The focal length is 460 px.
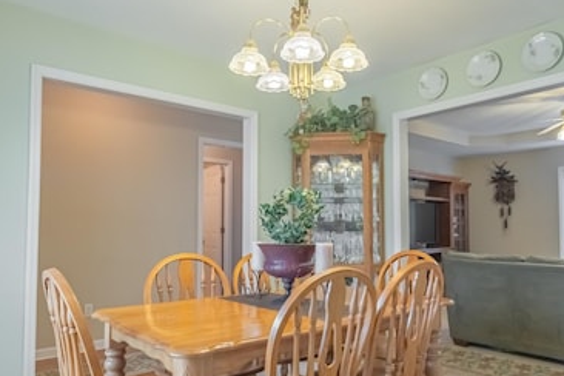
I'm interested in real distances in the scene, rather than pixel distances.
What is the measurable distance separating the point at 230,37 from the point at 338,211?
1709mm

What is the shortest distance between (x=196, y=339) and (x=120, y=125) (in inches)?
134

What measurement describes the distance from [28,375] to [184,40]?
2.35 m

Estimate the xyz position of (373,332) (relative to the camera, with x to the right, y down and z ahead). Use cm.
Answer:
(33, 52, 162)

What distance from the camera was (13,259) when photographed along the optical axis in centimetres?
278

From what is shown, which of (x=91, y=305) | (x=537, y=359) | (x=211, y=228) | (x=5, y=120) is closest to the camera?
(x=5, y=120)

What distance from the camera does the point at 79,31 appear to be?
10.2 feet

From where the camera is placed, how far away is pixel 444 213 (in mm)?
7124

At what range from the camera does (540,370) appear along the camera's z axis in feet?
11.0

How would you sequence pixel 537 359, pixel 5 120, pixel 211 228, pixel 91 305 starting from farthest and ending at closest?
1. pixel 211 228
2. pixel 91 305
3. pixel 537 359
4. pixel 5 120

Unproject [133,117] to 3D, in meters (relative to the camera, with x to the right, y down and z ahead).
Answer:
(-1.42, -0.67, 4.62)

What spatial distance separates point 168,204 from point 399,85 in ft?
8.37

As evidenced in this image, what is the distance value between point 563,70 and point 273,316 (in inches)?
94.4

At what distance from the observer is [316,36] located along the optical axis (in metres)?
2.04

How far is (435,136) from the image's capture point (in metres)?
6.06

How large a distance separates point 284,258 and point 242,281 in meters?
0.88

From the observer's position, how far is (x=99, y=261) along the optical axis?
14.3 ft

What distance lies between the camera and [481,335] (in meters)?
3.94

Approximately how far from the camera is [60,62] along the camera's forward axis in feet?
9.93

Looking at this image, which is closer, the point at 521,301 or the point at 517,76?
the point at 517,76

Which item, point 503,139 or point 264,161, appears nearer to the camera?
point 264,161

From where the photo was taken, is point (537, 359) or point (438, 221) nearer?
point (537, 359)

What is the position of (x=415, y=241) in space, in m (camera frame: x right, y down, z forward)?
(2.01, 0.81, 6.79)
